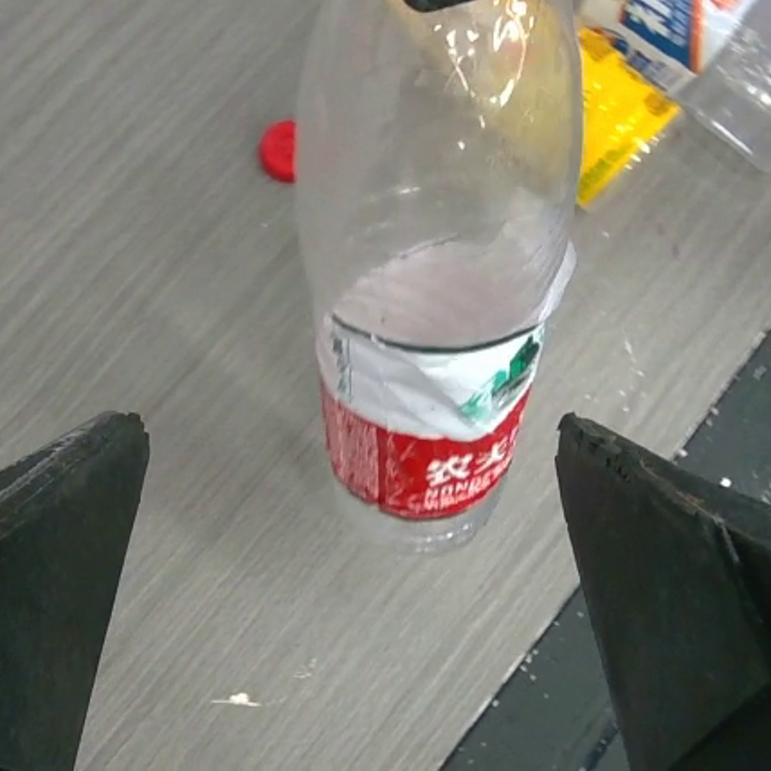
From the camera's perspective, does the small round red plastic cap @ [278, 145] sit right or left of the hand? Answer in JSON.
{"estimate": "left"}
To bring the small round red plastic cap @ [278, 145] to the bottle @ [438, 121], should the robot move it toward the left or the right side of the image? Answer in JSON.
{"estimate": "right"}
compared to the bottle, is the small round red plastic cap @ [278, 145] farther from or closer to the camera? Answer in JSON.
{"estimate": "farther"}
